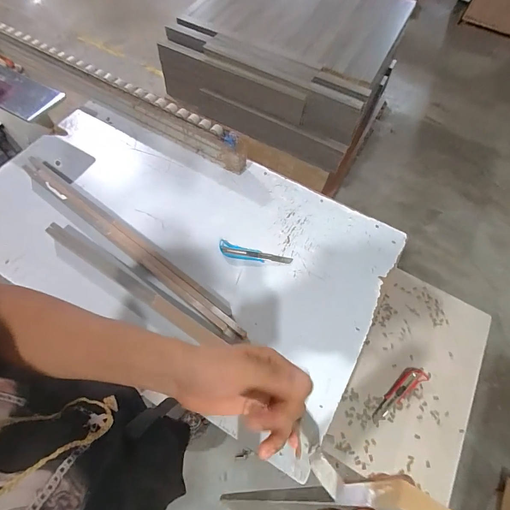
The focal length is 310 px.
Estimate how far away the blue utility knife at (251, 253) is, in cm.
86.5
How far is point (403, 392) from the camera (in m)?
0.823
